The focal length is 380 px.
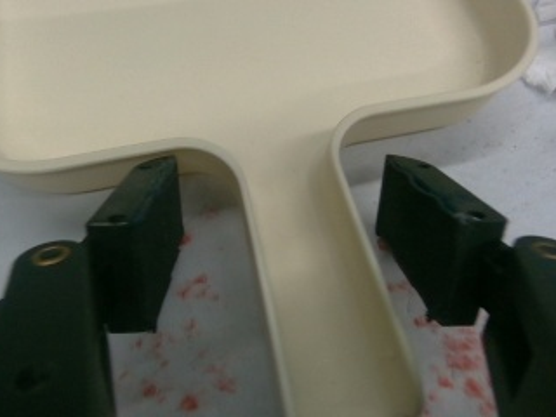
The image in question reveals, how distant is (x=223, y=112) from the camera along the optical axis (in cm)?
11.1

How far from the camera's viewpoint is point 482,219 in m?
0.07

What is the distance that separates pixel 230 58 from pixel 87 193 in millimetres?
60

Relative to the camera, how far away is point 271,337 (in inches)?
3.54

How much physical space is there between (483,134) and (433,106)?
3.7 centimetres

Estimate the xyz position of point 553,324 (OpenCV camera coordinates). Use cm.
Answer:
(3.7, 1.6, 5.2)

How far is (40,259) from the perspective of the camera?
62mm

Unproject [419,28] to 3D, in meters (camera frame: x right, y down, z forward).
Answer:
(0.047, -0.060, 0.128)

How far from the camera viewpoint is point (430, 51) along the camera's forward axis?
4.83 inches

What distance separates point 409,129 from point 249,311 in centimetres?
6.7

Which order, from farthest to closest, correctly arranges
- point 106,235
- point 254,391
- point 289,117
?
point 289,117 → point 254,391 → point 106,235

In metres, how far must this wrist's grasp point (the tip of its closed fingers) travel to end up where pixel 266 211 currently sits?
0.01

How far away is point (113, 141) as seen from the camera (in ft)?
0.35

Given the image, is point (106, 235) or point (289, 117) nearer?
point (106, 235)

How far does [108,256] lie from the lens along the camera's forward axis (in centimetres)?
6.6

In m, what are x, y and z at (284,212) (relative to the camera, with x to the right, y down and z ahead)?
(0.001, 0.001, 0.100)

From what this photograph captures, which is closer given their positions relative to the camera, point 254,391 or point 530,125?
point 254,391

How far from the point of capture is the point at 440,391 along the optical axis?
0.09 meters

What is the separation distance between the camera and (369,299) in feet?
0.30

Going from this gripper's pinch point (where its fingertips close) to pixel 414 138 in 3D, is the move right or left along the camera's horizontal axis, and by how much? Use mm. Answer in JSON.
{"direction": "right", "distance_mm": 40}

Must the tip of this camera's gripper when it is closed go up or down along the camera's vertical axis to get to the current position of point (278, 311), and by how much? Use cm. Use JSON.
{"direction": "down", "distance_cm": 3.0}

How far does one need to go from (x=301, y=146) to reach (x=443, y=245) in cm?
4.9

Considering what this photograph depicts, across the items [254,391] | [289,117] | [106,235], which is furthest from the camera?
[289,117]

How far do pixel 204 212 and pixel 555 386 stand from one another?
0.08 meters

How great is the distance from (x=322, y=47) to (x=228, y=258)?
74 millimetres

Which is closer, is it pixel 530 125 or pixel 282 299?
pixel 282 299

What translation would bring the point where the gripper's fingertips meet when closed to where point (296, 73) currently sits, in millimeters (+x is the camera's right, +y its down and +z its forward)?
(6, -37, 10)
